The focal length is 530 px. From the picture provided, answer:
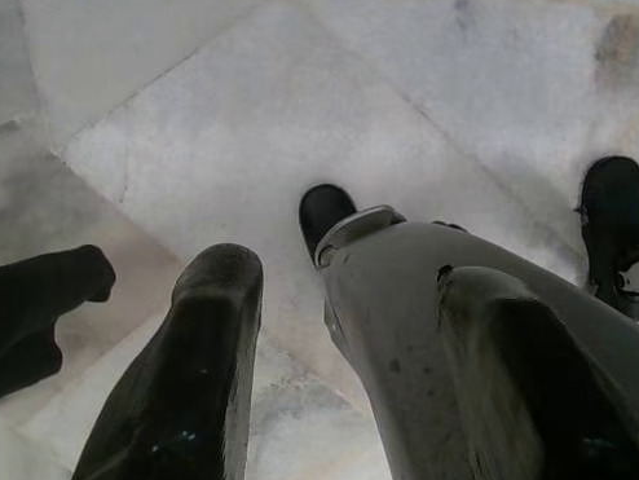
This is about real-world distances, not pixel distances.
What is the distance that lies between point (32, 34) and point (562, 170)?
645mm

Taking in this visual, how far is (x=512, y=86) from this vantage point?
61.8cm

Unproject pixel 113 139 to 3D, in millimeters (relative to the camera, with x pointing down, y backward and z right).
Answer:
(-120, -617, -246)

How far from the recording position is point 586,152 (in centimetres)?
63.0

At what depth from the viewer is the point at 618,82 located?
620mm

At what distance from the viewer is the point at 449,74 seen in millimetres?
615

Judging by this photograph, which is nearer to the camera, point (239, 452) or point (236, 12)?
point (239, 452)

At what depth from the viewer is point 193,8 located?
23.48 inches

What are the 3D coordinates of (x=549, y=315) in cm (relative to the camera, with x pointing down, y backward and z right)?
(1.1, -7.9, 3.4)

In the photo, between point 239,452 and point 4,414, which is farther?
point 4,414

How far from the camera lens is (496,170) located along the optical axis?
632 mm

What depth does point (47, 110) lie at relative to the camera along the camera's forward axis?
0.61m

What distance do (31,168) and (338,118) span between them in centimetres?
37.5

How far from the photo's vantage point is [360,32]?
1.988ft

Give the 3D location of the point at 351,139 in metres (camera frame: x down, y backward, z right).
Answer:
(-0.120, -0.624, 0.038)

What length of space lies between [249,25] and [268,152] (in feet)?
0.48

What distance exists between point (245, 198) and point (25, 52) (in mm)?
310

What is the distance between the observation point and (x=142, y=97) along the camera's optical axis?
23.99 inches

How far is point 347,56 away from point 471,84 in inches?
5.88

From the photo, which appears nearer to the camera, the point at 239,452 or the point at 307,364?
the point at 239,452

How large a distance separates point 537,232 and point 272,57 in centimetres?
38.0
